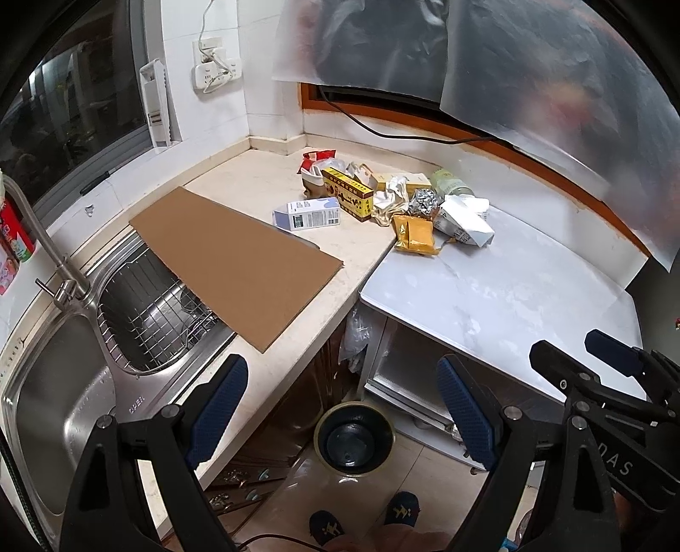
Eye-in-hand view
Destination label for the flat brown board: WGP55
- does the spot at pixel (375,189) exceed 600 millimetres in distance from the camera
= no
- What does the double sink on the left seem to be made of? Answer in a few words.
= Stainless steel
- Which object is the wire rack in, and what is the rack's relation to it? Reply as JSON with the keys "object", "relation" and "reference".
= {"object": "wire rack", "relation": "in", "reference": "sink"}
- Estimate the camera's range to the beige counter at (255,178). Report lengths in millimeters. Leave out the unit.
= 551
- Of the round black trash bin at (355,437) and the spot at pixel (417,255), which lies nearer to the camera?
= spot at pixel (417,255)
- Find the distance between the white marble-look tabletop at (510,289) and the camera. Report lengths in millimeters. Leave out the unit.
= 352
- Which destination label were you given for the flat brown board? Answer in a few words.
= WGP55
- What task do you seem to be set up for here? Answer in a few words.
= Clearing rubbish off the counter
